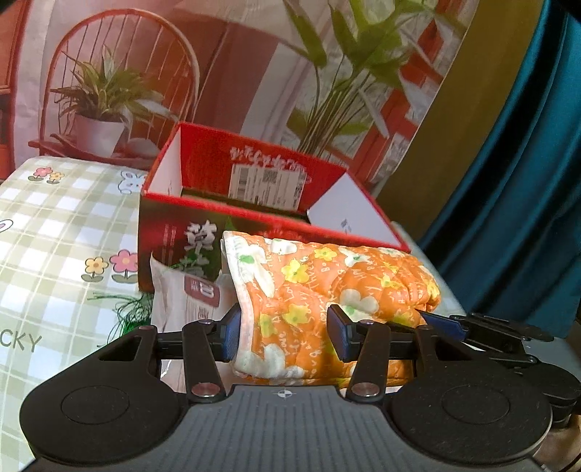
Q: Which is more close to camera, the spot at pixel 253,264 or the spot at pixel 117,237?
A: the spot at pixel 253,264
Q: How far away from the viewer does the spot at pixel 210,32 sit?
A: 37.8 cm
Q: depth from camera for the spot at pixel 100,70
A: 37.0 cm
Q: Going by depth from the camera, is the spot at pixel 178,339 the nearer one relative to the spot at pixel 146,405? (yes/no)
A: no
Q: Can you tell if the spot at pixel 279,192 is more than 22 cm away from the camera? (yes/no)
A: yes
